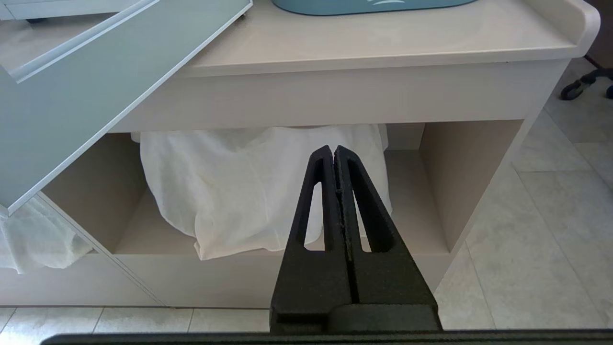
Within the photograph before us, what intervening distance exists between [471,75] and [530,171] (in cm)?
121.1

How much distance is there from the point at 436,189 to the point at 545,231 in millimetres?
697

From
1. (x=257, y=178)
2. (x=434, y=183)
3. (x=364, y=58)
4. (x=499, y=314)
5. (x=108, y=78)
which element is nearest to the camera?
(x=108, y=78)

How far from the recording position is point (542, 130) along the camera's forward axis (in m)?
1.449

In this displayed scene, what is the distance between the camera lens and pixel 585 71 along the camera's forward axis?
1.759 meters

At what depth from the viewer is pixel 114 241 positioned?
770mm

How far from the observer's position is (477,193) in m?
0.566

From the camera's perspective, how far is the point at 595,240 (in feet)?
3.651

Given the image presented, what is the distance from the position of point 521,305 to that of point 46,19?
138.8cm

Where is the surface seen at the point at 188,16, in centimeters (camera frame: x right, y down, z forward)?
(-12.8, -16.7, 32.9)

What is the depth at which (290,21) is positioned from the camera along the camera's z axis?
16.81 inches

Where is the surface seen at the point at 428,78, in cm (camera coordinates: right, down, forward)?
(14.3, -11.2, 36.8)

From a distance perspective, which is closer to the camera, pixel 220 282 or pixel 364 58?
pixel 364 58

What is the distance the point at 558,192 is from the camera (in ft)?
4.063

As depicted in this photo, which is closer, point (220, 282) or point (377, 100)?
point (377, 100)

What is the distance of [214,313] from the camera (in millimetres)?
1038

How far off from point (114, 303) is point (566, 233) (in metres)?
1.636
